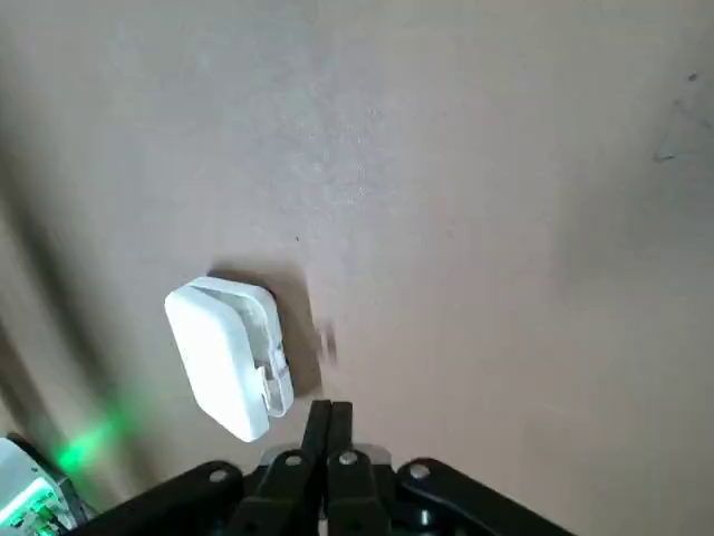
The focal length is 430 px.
Question: What does the small white medicine box measure across? Tell me briefly.
Answer: Around 7.7 cm across.

Question: Along its longest axis, how long is the small white medicine box? Tell me briefly.
Answer: around 11.8 cm

Question: What's the distance from my viewpoint to the small white medicine box? Tell me briefly.
Answer: The small white medicine box sits about 27.3 cm away.

